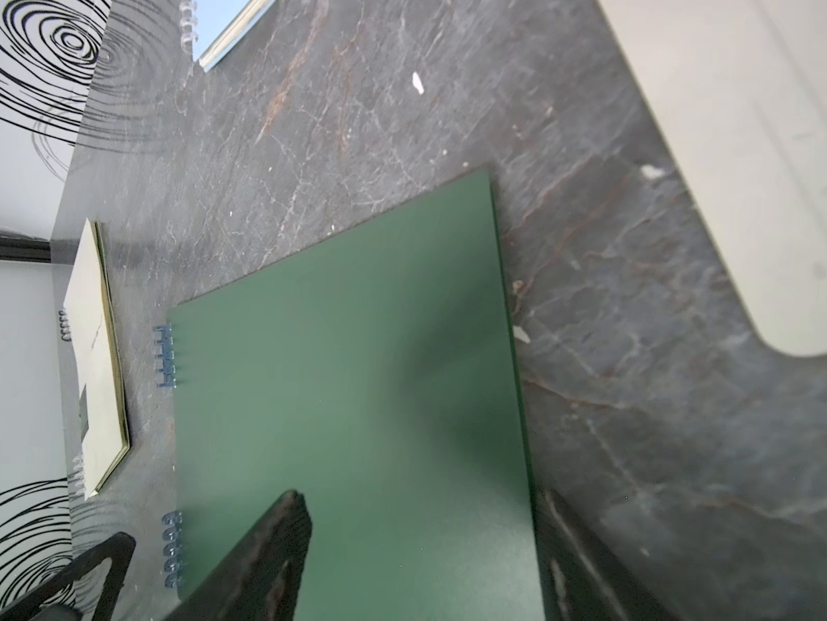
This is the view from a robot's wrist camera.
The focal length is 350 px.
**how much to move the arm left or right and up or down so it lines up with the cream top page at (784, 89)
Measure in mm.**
right by 70 mm; up by 93 mm

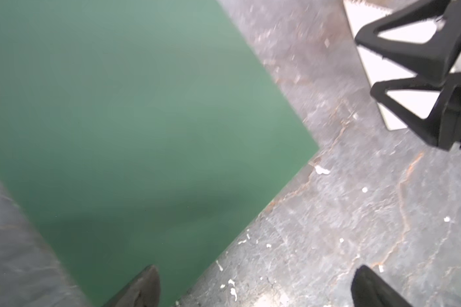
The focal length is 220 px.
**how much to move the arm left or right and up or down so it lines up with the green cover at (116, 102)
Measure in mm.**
left by 95 mm; up by 47 mm

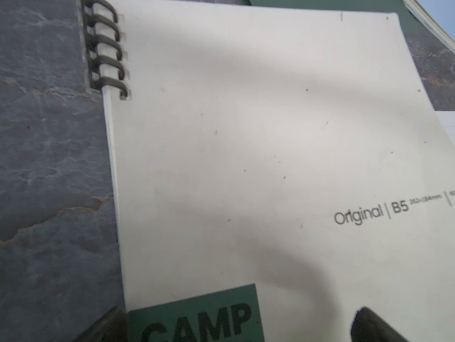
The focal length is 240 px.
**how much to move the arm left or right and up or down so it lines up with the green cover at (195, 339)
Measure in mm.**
left by 21 mm; down by 18 mm

